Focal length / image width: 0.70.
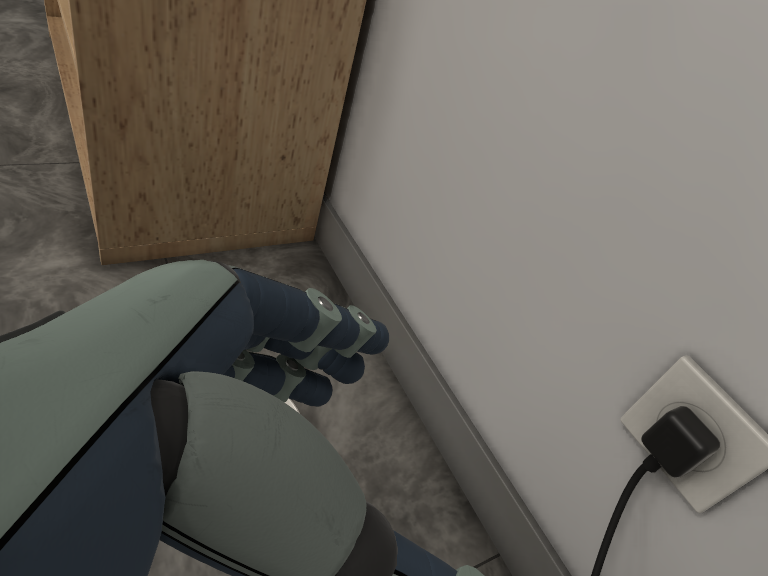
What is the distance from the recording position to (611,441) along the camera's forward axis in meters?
0.46

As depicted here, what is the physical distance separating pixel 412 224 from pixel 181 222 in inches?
13.14

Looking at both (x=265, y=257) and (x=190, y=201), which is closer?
(x=190, y=201)

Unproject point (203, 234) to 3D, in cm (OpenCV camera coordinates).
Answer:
(-26.5, -7.9, 79.5)

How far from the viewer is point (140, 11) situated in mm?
556

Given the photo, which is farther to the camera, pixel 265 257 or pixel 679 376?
pixel 265 257

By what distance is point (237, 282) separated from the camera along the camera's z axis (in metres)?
0.12

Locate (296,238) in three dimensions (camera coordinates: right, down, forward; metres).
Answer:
(-0.144, -0.081, 0.888)

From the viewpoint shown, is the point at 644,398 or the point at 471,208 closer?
the point at 644,398

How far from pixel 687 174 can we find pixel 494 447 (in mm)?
352

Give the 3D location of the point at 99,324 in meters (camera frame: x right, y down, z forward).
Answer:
(-0.042, 0.005, 0.079)

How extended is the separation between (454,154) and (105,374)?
0.55 metres

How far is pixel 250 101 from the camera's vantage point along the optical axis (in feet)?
2.23

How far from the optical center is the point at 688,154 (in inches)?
14.48

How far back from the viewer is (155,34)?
57.7 centimetres

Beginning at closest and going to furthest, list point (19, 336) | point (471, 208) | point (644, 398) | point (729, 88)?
point (19, 336) < point (729, 88) < point (644, 398) < point (471, 208)

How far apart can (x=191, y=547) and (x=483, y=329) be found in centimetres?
52.5

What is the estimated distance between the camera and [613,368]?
0.45 metres

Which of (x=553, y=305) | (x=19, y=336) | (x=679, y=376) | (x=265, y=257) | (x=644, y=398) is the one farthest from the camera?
(x=265, y=257)

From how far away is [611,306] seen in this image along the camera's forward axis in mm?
439

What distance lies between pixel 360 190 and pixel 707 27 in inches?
19.31

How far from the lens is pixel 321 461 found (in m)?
0.08
